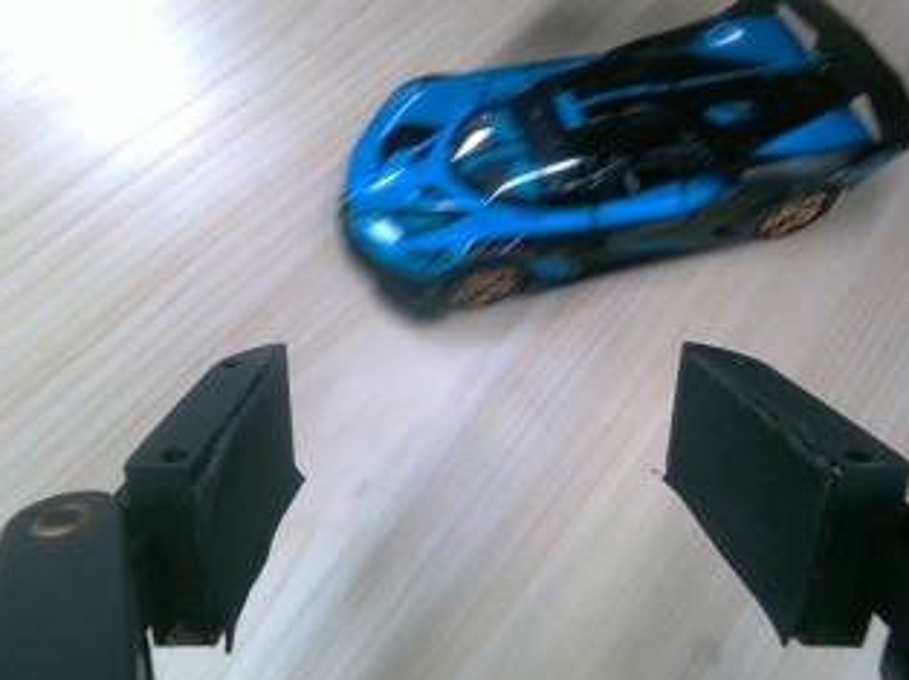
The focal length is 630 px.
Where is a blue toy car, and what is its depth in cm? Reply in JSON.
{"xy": [545, 172], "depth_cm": 16.4}
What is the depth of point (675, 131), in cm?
16.4
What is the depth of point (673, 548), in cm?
14.8
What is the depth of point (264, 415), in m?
0.083
